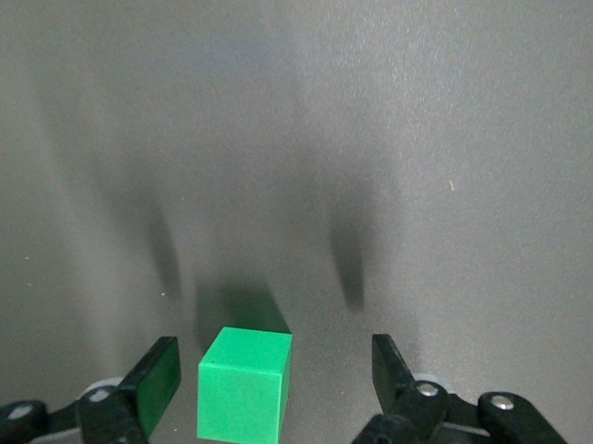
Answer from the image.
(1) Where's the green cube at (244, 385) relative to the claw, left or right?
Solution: left
